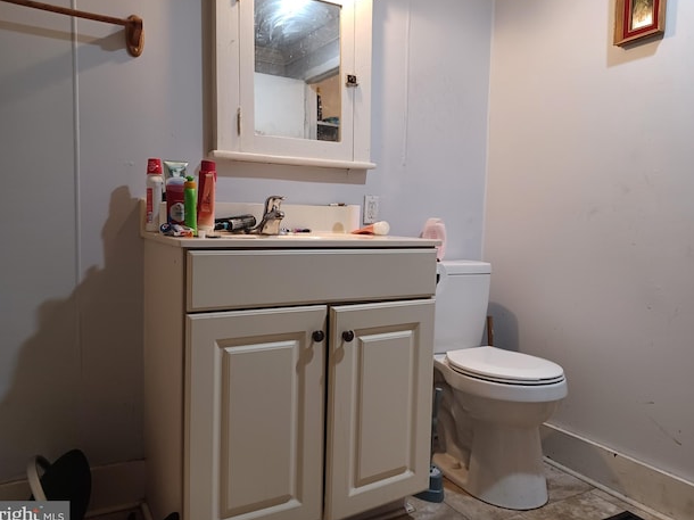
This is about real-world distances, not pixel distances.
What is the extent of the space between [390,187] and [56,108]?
1.12 meters

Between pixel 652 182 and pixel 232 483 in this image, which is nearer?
pixel 232 483

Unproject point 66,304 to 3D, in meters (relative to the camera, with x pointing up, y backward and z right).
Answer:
(-0.13, -1.40, -0.79)

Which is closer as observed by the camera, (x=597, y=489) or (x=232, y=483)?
(x=232, y=483)

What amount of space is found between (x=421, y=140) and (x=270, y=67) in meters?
0.68

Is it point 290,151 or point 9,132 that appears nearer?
point 9,132

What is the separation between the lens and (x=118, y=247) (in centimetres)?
145

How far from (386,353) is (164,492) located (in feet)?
2.24

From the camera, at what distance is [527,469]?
1606 millimetres

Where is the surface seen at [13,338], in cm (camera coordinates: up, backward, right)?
(-21, -134, -91)

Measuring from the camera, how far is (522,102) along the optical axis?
6.59 ft

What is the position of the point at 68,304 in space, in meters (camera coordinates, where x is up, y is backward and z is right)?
(-0.13, -1.40, -0.79)

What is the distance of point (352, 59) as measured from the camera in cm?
174

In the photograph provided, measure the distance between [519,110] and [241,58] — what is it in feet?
3.75

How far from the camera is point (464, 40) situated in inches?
80.7

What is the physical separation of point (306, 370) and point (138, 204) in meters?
0.72

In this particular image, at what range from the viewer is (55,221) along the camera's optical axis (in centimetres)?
137

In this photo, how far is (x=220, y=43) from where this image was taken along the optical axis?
59.2 inches

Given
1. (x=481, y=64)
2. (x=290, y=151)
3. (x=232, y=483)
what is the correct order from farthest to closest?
1. (x=481, y=64)
2. (x=290, y=151)
3. (x=232, y=483)

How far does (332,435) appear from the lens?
1274 millimetres

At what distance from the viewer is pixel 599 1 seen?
1726 millimetres

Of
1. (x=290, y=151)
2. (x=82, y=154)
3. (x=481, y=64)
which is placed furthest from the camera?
(x=481, y=64)

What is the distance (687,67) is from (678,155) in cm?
26
